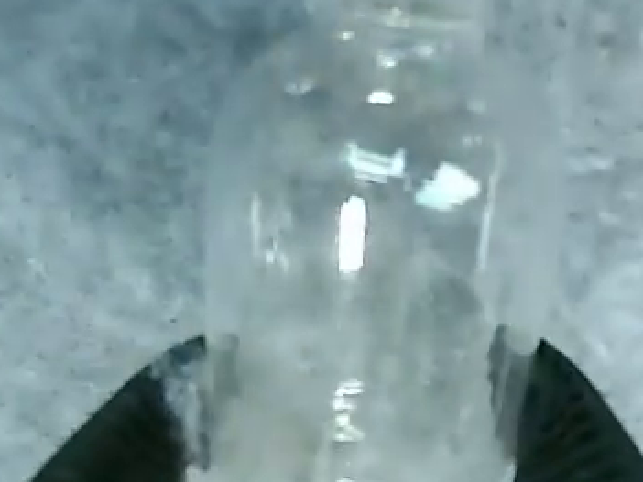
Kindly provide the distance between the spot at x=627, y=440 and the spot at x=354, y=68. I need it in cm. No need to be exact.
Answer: about 6 centimetres
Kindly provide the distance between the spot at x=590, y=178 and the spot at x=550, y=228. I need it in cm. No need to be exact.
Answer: about 1 centimetre
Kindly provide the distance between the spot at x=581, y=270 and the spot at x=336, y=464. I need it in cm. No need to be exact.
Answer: about 5 centimetres
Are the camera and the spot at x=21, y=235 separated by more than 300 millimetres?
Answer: no
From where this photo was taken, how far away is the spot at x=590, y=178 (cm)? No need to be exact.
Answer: about 12 centimetres
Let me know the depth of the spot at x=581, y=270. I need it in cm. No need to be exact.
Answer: about 12 centimetres
